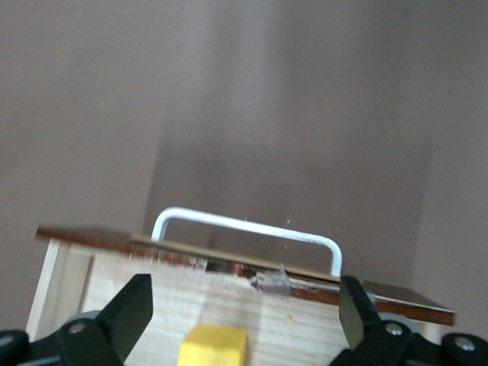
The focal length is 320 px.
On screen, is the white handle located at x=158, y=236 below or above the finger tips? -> Above.
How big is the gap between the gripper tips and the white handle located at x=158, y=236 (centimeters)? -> 16.8 centimeters.
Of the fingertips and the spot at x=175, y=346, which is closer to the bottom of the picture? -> The spot at x=175, y=346.
